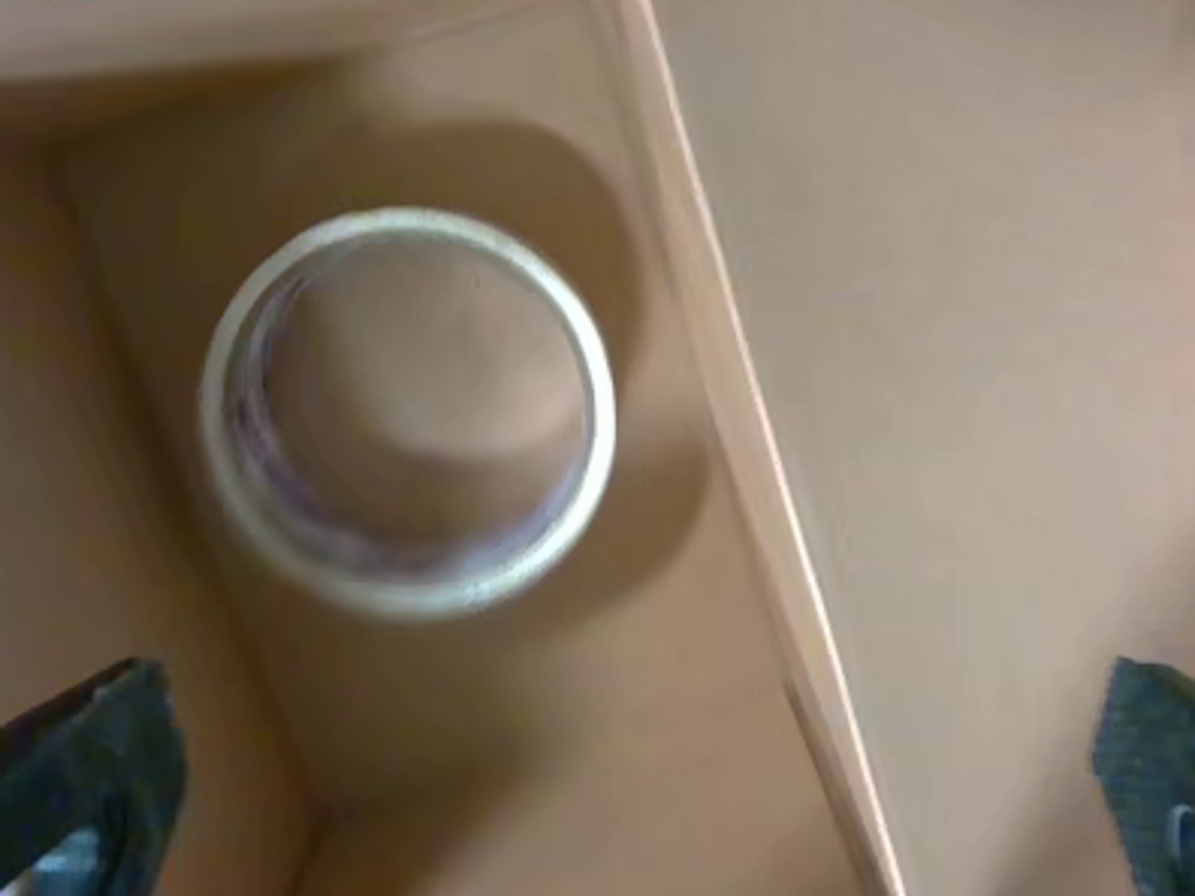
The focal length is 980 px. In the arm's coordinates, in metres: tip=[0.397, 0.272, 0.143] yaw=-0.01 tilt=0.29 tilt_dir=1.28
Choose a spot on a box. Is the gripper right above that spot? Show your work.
Box: pixel (888, 82)
Going straight down, the gripper lands at: (605, 416)
Offset right in the picture ~ 0.044 m
Offset up in the picture ~ 0.067 m
Picture right, in the arm's axes = (cos(yaw), sin(yaw)) = (cos(-0.01), sin(-0.01)) = (1.000, -0.010)
Picture up, in the arm's axes = (-sin(yaw), cos(yaw)) = (0.010, 1.000)
Move = offset right * picture right + offset up * picture up = 0.044 * (1.000, -0.010) + 0.067 * (0.010, 1.000) = (0.045, 0.067) m
Target = tip + move = (0.397, 0.272) + (0.045, 0.067) = (0.442, 0.339) m
Distance to move = sqrt(0.045**2 + 0.067**2) = 0.081 m
Lined up (within 0.02 m)? 0.081 >= 0.02, so no
